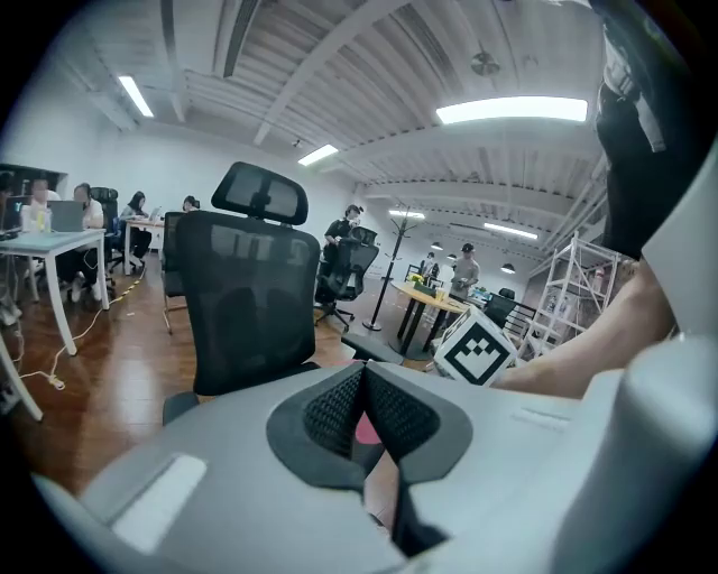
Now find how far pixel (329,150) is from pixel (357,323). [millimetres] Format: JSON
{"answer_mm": 2519}
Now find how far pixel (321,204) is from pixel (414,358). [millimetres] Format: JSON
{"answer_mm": 3783}
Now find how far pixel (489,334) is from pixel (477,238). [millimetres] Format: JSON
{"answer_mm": 5336}
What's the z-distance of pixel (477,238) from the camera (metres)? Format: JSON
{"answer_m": 4.231}
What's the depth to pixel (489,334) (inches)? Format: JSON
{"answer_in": 5.9}
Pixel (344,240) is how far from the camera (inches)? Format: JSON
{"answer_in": 60.7}
